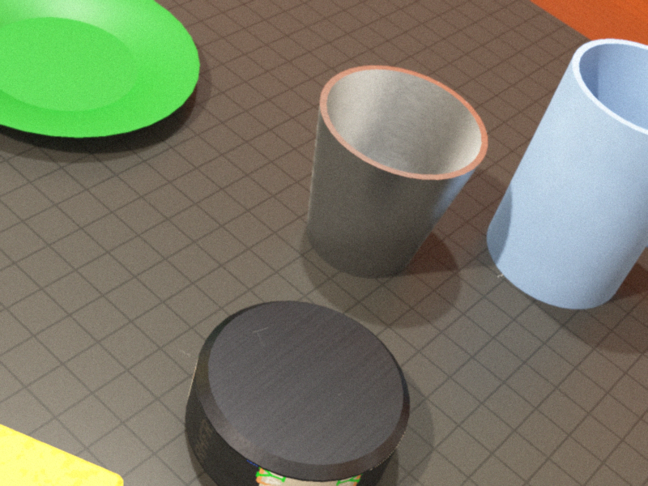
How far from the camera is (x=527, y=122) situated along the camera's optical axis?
24.42 inches

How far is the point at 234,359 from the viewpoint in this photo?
0.40m

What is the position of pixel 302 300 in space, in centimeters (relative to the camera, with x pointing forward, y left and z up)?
(47.7, 1.0, -2.6)

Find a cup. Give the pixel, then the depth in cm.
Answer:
[372, 197], 45.0 cm

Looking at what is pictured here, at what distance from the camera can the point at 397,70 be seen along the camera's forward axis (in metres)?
0.49

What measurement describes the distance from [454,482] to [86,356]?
159 mm

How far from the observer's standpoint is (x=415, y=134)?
0.50m

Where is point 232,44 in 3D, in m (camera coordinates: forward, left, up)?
(0.603, 0.053, 0.114)

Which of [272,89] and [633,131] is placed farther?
[272,89]

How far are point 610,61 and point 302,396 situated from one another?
0.23 metres

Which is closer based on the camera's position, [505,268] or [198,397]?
[198,397]

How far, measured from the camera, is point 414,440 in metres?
0.44

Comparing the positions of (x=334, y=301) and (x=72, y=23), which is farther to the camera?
(x=72, y=23)

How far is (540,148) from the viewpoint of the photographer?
0.48 m

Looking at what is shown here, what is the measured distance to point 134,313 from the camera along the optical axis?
1.470ft

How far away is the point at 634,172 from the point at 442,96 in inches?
3.74

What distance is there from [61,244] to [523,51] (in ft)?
1.14

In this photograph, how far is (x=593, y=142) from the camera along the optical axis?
454 mm
